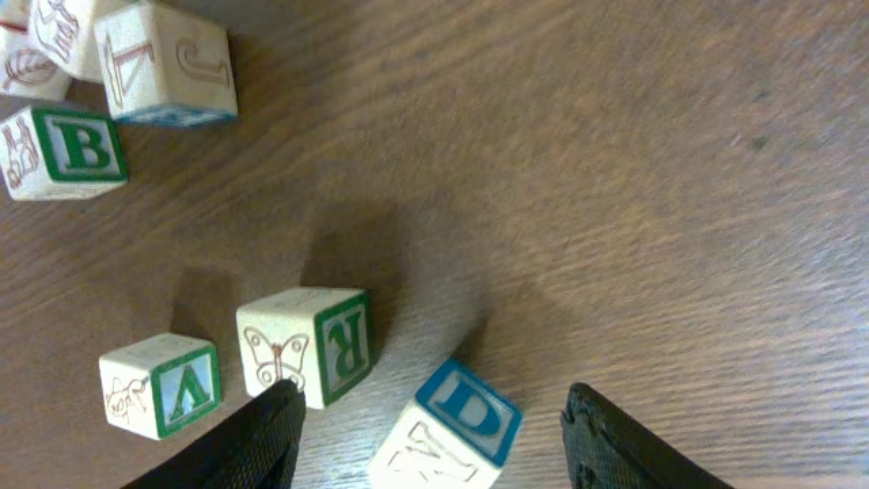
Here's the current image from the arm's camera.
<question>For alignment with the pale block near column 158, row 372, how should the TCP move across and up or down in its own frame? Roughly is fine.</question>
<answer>left by 0.10 m; down by 0.04 m</answer>
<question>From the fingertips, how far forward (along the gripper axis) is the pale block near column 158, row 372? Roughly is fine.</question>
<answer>0.06 m</answer>
